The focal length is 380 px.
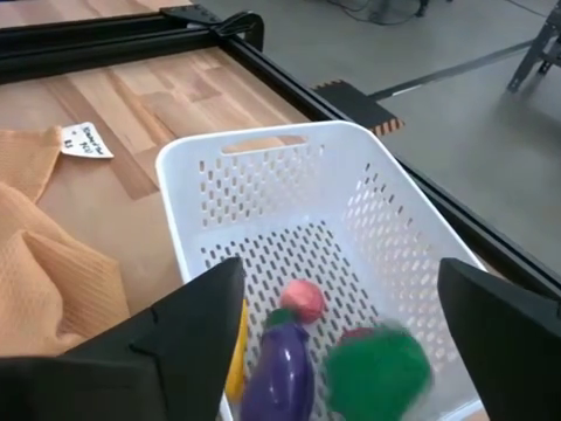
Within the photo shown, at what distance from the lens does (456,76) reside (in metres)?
2.57

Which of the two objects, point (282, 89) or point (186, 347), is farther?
point (282, 89)

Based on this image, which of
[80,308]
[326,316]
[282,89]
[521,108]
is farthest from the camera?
[521,108]

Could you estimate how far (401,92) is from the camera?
90.41 inches

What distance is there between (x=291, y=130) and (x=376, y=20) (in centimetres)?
320.7

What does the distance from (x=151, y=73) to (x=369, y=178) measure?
0.30 metres

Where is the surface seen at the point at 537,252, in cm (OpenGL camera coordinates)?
(108.5, -17.6, -151.2)

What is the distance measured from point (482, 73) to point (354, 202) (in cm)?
295.0

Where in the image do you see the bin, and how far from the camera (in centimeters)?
(283,139), 26.2 centimeters

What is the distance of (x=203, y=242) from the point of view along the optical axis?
0.939 ft

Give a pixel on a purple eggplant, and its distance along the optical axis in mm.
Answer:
[283,365], 188 mm

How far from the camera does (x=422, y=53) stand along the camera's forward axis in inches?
107.99

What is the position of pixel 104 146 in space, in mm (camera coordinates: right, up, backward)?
(-150, 55, -342)

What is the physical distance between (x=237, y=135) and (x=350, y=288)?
13.5 centimetres

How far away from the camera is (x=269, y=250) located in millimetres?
292

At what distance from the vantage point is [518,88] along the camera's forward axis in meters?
2.57

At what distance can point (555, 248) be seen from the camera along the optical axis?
1534mm

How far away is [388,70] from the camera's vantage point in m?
2.46

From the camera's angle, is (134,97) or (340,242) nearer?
(340,242)
